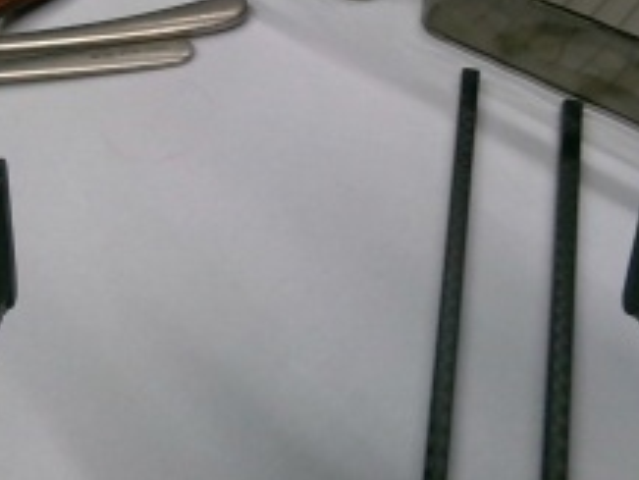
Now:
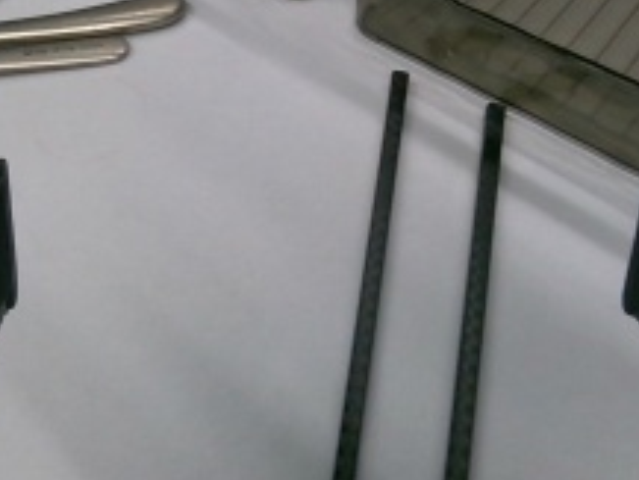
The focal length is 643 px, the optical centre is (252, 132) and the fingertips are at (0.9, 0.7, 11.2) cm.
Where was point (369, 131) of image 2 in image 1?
[441, 129]
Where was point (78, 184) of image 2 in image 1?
[147, 183]
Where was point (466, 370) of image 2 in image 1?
[557, 369]
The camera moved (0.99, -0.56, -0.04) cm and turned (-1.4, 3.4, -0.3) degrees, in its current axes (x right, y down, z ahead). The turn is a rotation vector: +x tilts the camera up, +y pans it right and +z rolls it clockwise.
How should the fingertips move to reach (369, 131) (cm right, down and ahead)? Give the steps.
In image 1: (441, 129)
Lens distortion: small
Corrected for the turn = (441, 129) rotated by (1.4, -3.4, 0.3) degrees = (400, 114)
Shift in x = 400 − 369 = 31 px
Pixels from centre = 400 − 252 = 148 px
Depth = (focal length × move right − pixels from centre × move ahead) / shift = (643 × 0.99 − 148 × (-0.04)) / 31 = (636.57 − (-5.92)) / 31 = 642.49 / 31 = 20.7 cm
Right of the camera = (x − centre x) × depth / focal length = (369 − 252) × 20.7 / 643 = 3.8 cm
Down from the camera = (y − centre y) × depth / focal length = (131 − 132) × 20.7 / 643 = 0.0 cm
Offset = (right, down, depth) − fingertips = (3.8, 0.0, 20.7) − (0.9, 0.7, 11.2) = (2.9, -0.7, 9.5) cm
Would the fingertips close on that exact spot? no
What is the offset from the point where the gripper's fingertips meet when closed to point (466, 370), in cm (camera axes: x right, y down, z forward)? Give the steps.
In image 1: (557, 369)
Lens distortion: small
Corrected for the turn = (557, 369) rotated by (1.4, -3.4, 0.3) degrees = (508, 347)
Shift in x = 508 − 466 = 42 px
Pixels from centre = 508 − 252 = 256 px
Depth = (focal length × move right − pixels from centre × move ahead) / shift = (643 × 0.99 − 256 × (-0.04)) / 42 = (636.57 − (-10.24)) / 42 = 646.81 / 42 = 15.4 cm
Right of the camera = (x − centre x) × depth / focal length = (466 − 252) × 15.4 / 643 = 5.1 cm
Down from the camera = (y − centre y) × depth / focal length = (370 − 132) × 15.4 / 643 = 5.7 cm
Offset = (right, down, depth) − fingertips = (5.1, 5.7, 15.4) − (0.9, 0.7, 11.2) = (4.2, 5.0, 4.2) cm
Would the fingertips close on that exact spot? no
